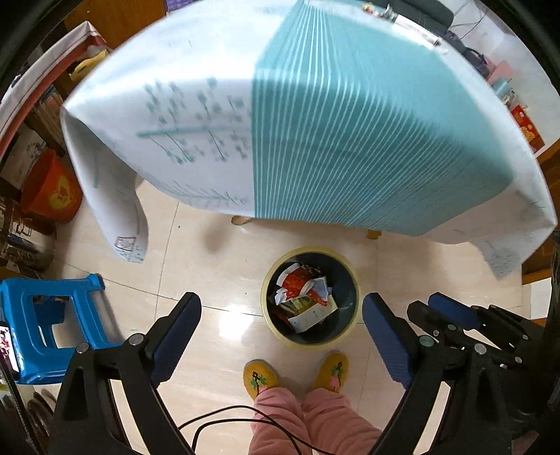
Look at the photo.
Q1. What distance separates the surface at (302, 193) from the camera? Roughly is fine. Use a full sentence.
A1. The distance from the camera to the surface at (302, 193) is 8 in.

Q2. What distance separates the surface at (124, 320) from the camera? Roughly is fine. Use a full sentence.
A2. The distance from the camera to the surface at (124, 320) is 24 in.

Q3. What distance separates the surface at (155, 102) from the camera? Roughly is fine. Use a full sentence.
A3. The distance from the camera to the surface at (155, 102) is 4 in.

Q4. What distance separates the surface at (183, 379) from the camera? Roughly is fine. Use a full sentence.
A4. The distance from the camera to the surface at (183, 379) is 23 in.

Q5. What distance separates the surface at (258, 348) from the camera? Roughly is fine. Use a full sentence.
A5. The distance from the camera to the surface at (258, 348) is 25 in.

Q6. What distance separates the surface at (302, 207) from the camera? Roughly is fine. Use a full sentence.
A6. The distance from the camera to the surface at (302, 207) is 9 in.

